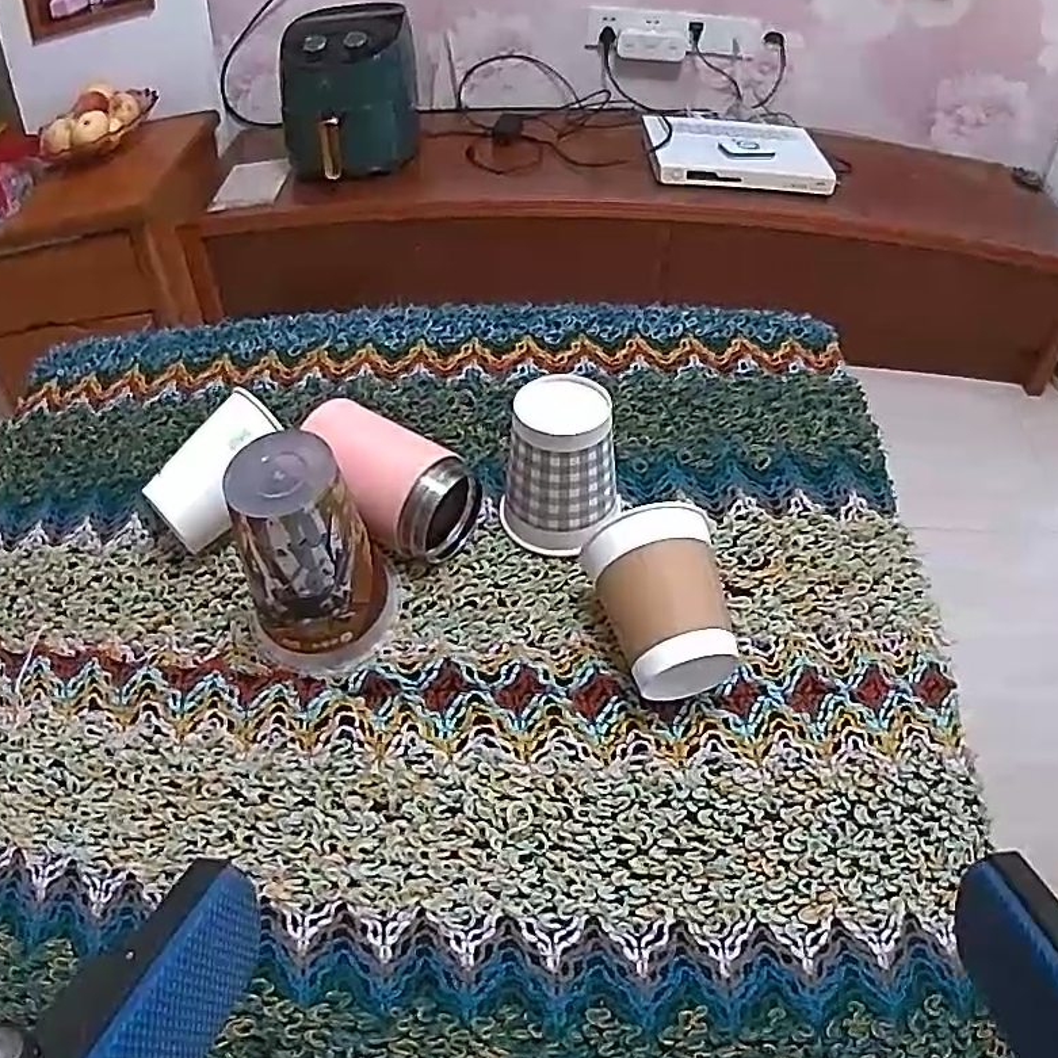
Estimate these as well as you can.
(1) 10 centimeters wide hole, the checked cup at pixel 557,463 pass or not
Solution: Yes
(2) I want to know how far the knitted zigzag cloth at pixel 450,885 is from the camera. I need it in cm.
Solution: About 37.4 centimeters
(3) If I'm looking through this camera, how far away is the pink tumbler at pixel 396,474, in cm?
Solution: About 43.0 centimeters
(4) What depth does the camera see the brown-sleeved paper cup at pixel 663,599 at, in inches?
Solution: About 15.7 inches
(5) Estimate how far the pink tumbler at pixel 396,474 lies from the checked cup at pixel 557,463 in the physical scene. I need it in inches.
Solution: About 3.4 inches
